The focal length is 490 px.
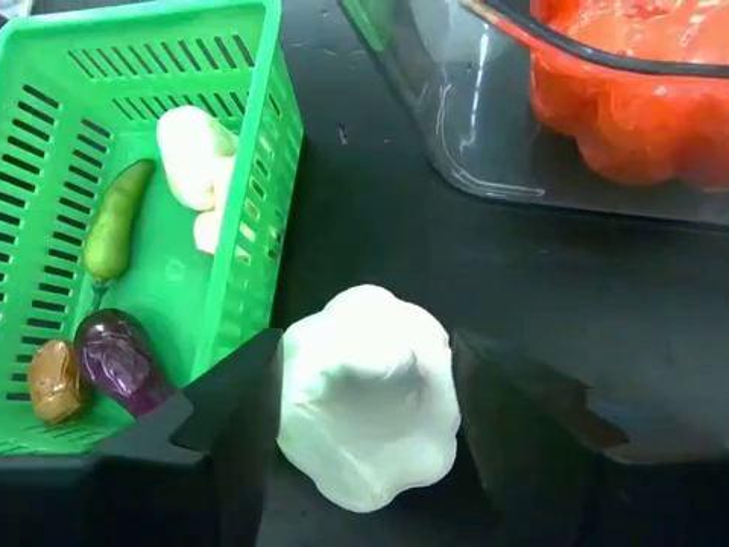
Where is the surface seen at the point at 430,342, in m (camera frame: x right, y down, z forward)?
(0.017, 0.018, 0.133)

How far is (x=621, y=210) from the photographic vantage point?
0.519 feet

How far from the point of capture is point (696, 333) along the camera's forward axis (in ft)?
0.480

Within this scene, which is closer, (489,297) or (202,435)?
(202,435)

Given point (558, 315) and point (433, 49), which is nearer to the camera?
point (558, 315)

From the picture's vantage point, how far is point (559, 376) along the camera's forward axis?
0.083 m

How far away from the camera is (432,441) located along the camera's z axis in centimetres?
12.7

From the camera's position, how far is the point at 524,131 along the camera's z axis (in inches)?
6.76

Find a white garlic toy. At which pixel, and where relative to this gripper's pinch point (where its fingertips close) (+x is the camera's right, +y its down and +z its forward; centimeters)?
[366,397], offset (-0.3, 1.2, 1.1)

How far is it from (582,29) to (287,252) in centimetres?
11.5

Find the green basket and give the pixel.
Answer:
(2, 260)

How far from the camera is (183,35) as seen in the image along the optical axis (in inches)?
6.19

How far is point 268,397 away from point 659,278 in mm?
125

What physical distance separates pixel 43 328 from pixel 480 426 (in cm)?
17.3

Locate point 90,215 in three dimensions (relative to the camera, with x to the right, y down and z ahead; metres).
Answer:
(-0.116, -0.025, 0.201)

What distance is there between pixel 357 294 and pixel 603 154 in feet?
0.245

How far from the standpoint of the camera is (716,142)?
0.112 meters

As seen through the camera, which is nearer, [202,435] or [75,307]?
[202,435]

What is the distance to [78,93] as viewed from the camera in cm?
19.1
